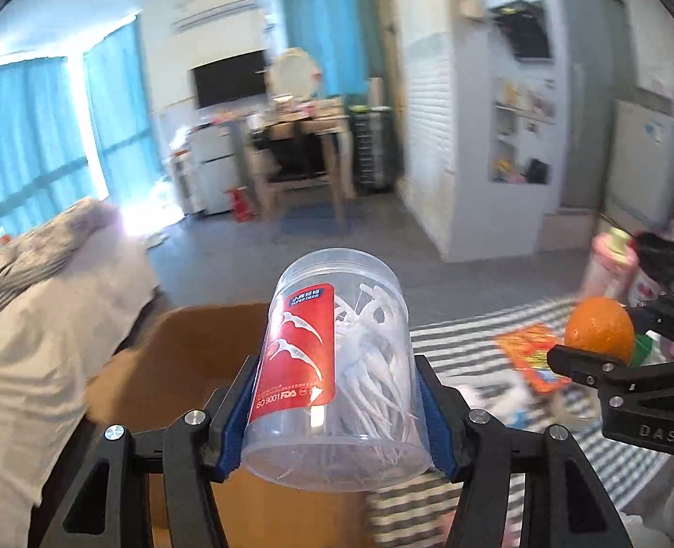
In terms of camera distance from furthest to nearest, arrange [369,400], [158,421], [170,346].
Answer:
[170,346] → [158,421] → [369,400]

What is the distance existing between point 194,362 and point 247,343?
0.110 m

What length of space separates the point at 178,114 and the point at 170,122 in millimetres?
126

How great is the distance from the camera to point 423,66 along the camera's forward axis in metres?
1.204

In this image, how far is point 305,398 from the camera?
70 mm

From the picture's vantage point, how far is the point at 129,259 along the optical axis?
120.6cm

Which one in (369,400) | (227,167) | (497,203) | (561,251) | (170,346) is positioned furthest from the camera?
(227,167)

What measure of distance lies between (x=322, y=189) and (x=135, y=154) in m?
2.160

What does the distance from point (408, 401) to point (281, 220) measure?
7.052 ft

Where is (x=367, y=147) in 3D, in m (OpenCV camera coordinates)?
(0.240, -1.016, 2.163)

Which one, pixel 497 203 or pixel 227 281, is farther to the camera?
pixel 227 281

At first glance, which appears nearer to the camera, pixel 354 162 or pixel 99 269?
pixel 99 269

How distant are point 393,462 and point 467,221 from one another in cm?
142.7

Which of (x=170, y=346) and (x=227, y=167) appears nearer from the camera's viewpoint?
(x=170, y=346)

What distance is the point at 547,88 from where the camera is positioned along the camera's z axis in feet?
3.000

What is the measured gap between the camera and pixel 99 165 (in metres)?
2.386

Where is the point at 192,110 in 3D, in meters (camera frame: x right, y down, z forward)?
(-1.377, -1.587, 2.226)

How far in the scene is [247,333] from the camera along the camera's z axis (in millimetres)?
363

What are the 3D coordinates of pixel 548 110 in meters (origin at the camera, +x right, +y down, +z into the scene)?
(1.040, -0.825, 0.979)

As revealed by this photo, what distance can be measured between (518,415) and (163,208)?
118.87 inches

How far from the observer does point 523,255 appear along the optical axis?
4.717 feet

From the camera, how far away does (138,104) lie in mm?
2127

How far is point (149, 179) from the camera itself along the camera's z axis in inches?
102.71
